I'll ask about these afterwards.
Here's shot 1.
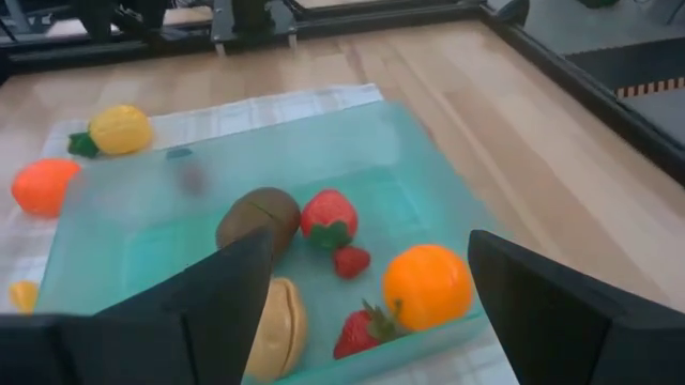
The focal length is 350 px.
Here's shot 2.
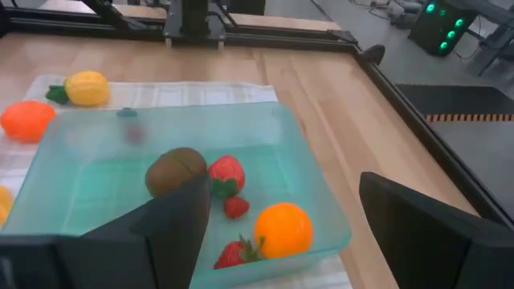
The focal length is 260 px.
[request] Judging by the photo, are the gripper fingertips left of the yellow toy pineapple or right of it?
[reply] Right
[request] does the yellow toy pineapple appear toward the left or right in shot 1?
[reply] Left
